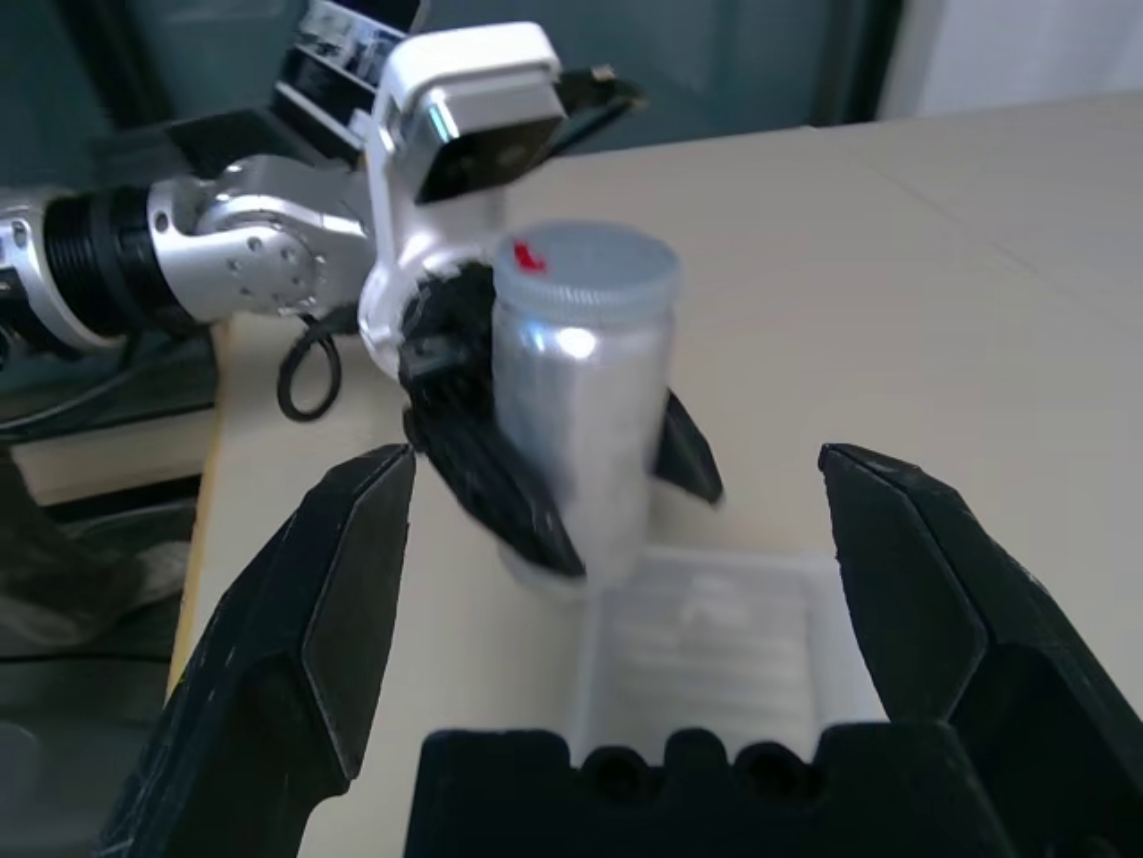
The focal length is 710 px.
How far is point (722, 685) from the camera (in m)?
0.285
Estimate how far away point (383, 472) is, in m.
0.105
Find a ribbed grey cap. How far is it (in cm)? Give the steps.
Location: (574, 272)
Edge pixels: (493, 272), (679, 272)
Size in the image = 679 − 493 = 186 px
Actual size ≈ 4.9 cm
Distance from the camera = focal length × actual size ÷ size in the image = 710 × 4.9 ÷ 186 = 18.7 cm
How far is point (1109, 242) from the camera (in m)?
0.588
